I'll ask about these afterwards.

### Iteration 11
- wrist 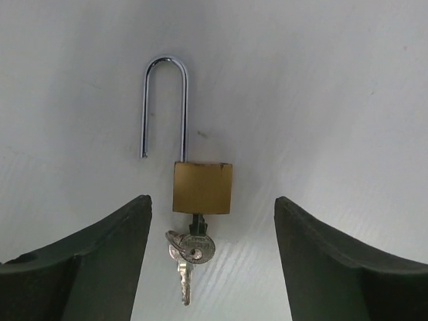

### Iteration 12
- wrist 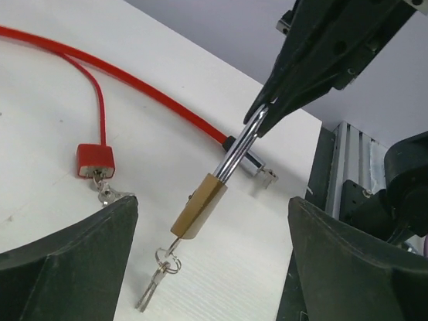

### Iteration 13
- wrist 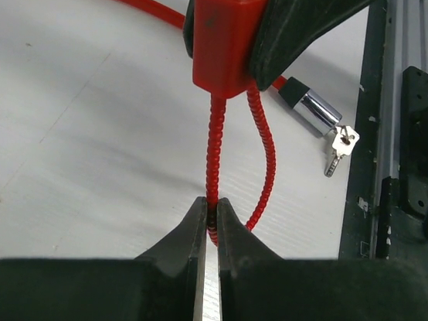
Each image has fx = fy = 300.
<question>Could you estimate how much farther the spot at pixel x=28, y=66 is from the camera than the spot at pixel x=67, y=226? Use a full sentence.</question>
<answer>Along the optical axis, the spot at pixel x=28, y=66 is offset behind the spot at pixel x=67, y=226 by 4.2 centimeters.</answer>
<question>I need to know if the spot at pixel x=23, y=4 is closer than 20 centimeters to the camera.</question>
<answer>nope</answer>
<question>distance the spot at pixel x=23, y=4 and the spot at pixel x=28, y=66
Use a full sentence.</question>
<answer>From the spot at pixel x=23, y=4 to the spot at pixel x=28, y=66 it is 6.7 centimeters.</answer>
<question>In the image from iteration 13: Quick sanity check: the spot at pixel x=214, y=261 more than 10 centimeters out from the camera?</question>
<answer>yep</answer>
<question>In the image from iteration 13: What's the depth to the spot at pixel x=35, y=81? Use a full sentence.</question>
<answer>The spot at pixel x=35, y=81 appears at a camera distance of 23.0 centimeters.</answer>
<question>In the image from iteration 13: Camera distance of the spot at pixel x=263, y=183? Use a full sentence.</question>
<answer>The camera sees the spot at pixel x=263, y=183 at a depth of 24.5 centimeters.</answer>
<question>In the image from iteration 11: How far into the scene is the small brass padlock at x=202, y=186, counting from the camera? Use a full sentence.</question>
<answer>The small brass padlock at x=202, y=186 appears at a camera distance of 15.1 centimeters.</answer>
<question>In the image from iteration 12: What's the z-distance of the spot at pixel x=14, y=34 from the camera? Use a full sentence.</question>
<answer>The picture puts the spot at pixel x=14, y=34 at a depth of 38.7 centimeters.</answer>
